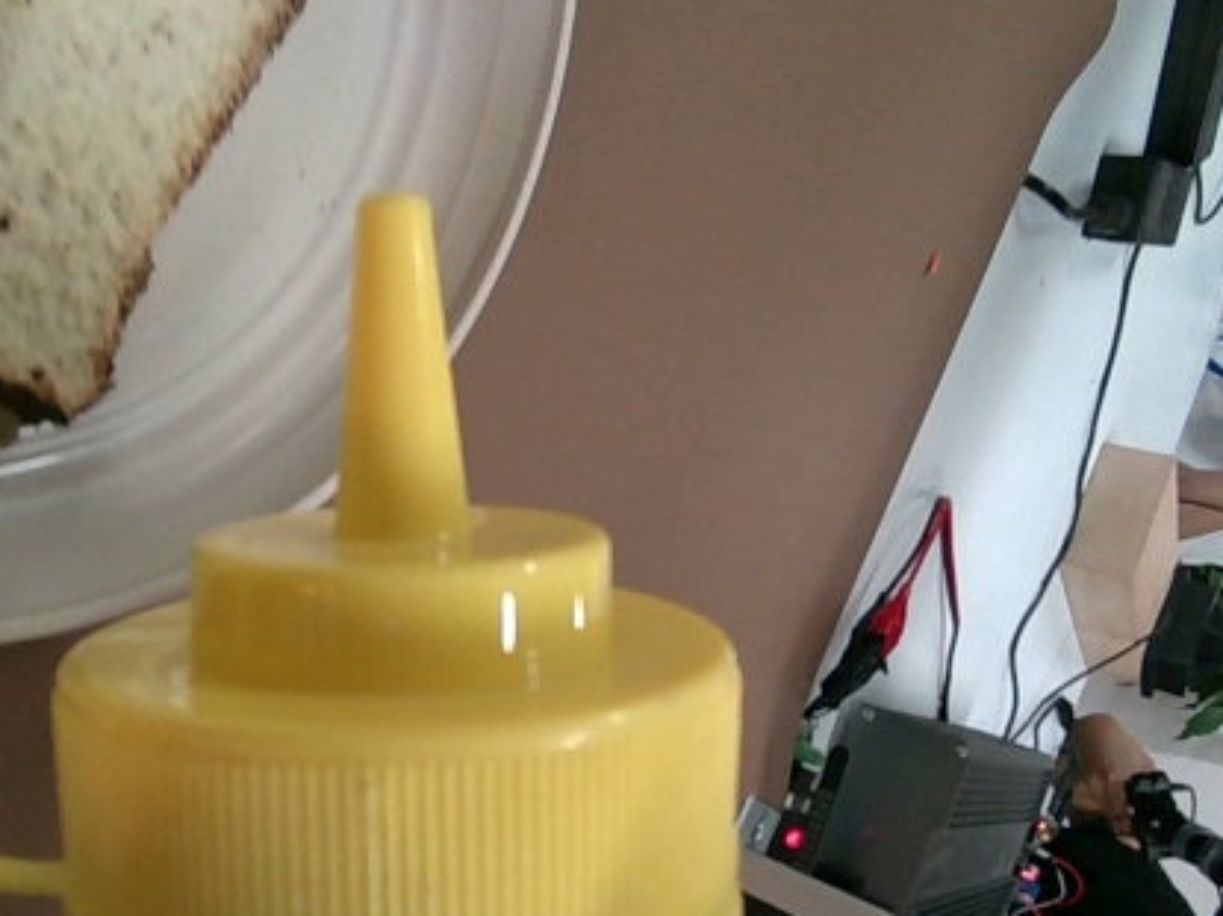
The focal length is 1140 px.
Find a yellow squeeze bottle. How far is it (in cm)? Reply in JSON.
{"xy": [399, 876], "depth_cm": 7.5}
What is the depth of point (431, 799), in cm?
7.5
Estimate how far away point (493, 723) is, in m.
0.08
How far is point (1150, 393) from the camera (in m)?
0.91
